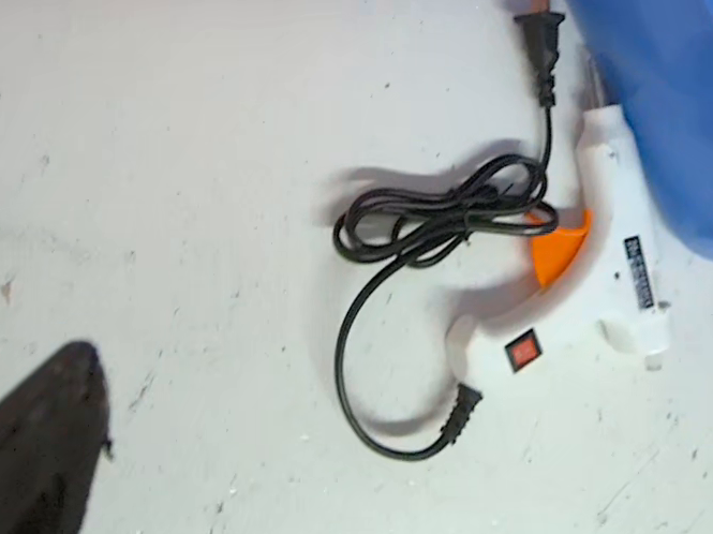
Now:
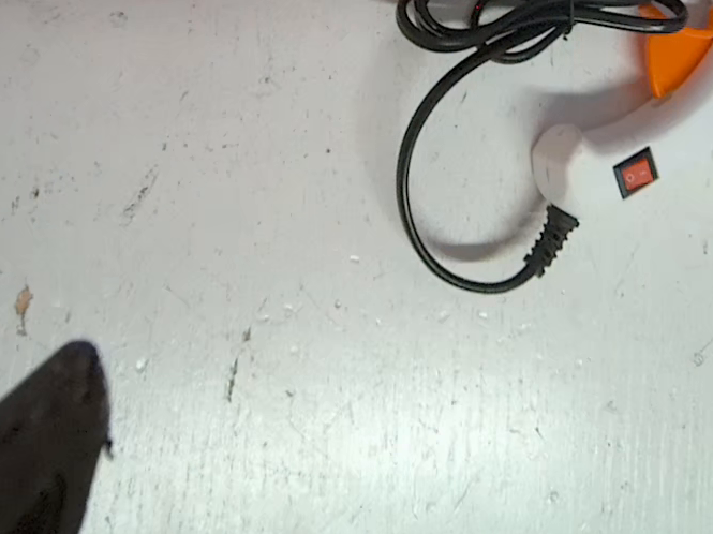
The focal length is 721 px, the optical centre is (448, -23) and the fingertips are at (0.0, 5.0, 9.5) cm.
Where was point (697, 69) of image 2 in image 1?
[573, 261]
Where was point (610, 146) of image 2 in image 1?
[501, 329]
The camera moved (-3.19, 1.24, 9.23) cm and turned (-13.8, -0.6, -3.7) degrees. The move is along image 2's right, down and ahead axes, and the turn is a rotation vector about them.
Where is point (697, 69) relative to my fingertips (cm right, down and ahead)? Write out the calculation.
In image 1: (573, 261)
Lens distortion: small
Without the rotation = (573, 261) rotated by (13.8, 0.6, 3.7) degrees = (561, 82)
Disparity in x = 561 - 697 = -136 px
Pixels from centre = 561 - 448 = 113 px
Depth = (focal length × move right - pixels from centre × move ahead) / disparity = (721 × (-3.19) - 113 × 9.23) / (-136) = (-2299.99 - 1042.99) / (-136) = -3342.98 / (-136) = 24.6 cm
Right of the camera ≈ 8.5 cm
Down from the camera ≈ 2.9 cm
Offset = (right, down, depth) - fingertips = (8.5, 2.9, 24.6) - (0.0, 5.0, 9.5) = (8.5, -2.1, 15.1) cm
Between the fingers? no
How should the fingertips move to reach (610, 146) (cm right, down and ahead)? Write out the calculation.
In image 1: (501, 329)
Lens distortion: small
Without the rotation = (501, 329) rotated by (13.8, 0.6, 3.7) degrees = (488, 136)
Disparity in x = 488 - 610 = -122 px
Pixels from centre = 488 - 448 = 40 px
Depth = (focal length × move right - pixels from centre × move ahead) / disparity = (721 × (-3.19) - 40 × 9.23) / (-122) = (-2299.99 - 369.2) / (-122) = -2669.19 / (-122) = 21.9 cm
Right of the camera ≈ 4.9 cm
Down from the camera ≈ 4.8 cm
Offset = (right, down, depth) - fingertips = (4.9, 4.8, 21.9) - (0.0, 5.0, 9.5) = (4.9, -0.2, 12.4) cm
Between the fingers? no
